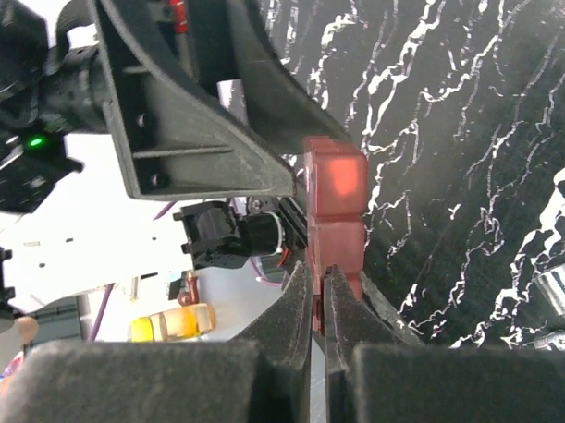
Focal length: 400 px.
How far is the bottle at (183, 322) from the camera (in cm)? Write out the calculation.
Real size ≈ 17.8 cm
Edges: (129, 334), (215, 316)
Size in pixels = √((215 − 129)² + (334 − 316)²) = 88 px
Distance from the camera = focal length × real size ÷ size in pixels = 400 × 17.8 ÷ 88 = 80.9 cm
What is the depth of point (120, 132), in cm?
19.0
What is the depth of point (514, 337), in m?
0.314
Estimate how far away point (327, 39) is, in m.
0.473
